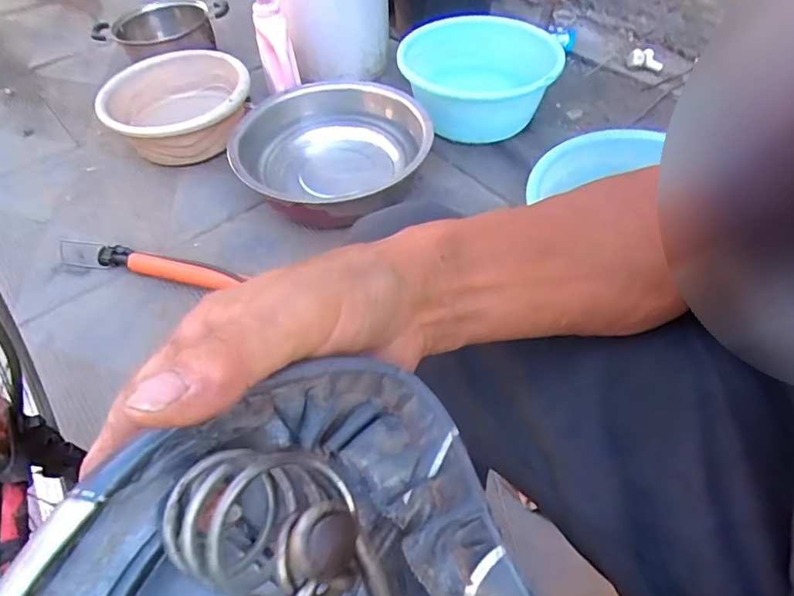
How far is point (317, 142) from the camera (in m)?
0.99
